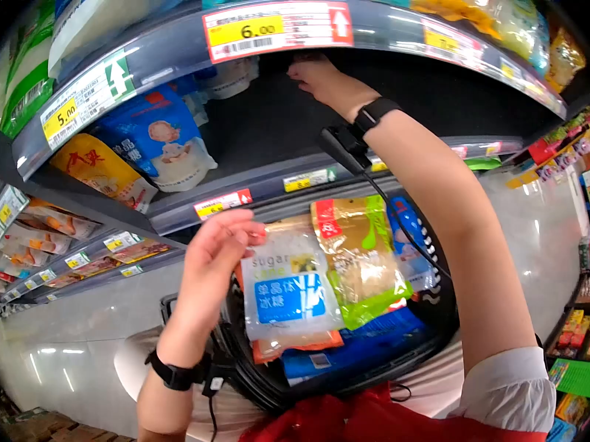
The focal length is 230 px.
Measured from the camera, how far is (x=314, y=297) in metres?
0.354

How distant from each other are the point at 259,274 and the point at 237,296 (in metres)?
0.090

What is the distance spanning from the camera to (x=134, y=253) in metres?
0.569

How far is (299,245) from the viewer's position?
1.287 feet

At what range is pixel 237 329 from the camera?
1.237 feet

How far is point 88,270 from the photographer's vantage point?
0.535m

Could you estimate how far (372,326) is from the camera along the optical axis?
0.409 meters

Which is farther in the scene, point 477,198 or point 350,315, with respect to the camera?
point 350,315

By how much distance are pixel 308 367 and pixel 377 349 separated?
0.132m

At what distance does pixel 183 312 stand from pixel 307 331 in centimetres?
22.5

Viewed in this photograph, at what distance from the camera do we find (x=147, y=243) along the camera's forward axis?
0.549m

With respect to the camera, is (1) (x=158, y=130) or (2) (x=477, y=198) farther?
(1) (x=158, y=130)

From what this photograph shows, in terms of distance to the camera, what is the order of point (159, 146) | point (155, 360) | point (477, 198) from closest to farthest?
point (477, 198) < point (155, 360) < point (159, 146)

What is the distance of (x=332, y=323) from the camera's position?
1.166ft

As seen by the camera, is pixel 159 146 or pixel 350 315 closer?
pixel 159 146

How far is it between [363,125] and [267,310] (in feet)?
0.985

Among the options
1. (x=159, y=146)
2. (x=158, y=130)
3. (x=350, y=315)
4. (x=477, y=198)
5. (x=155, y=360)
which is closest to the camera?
(x=477, y=198)

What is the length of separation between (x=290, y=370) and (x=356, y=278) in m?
0.197

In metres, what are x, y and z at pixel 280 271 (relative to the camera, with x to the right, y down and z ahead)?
(-0.023, 0.083, 0.371)

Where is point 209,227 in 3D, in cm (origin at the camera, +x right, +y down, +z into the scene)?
(-8.7, 0.6, 22.1)

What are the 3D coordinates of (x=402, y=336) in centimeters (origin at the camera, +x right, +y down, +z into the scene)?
(21.7, 22.8, 37.5)

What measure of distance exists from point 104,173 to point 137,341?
262 mm

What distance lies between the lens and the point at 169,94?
0.573 feet
